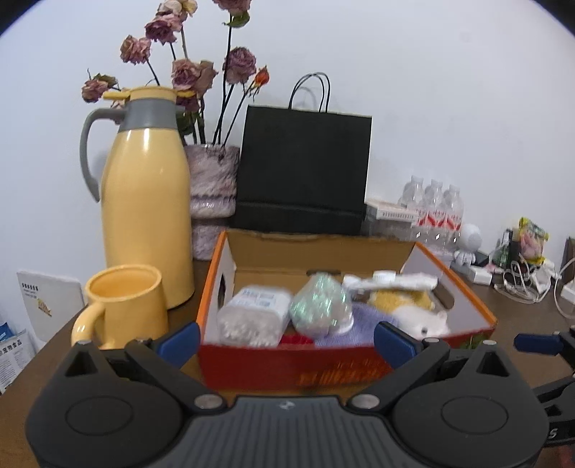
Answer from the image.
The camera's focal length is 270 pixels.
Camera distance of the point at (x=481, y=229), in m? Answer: 0.660 meters.
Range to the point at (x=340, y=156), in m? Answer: 0.486 meters.
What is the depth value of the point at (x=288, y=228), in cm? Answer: 53.3 centimeters.
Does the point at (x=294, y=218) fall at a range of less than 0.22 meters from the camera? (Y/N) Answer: N.
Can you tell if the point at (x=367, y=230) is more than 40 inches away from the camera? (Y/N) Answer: N.
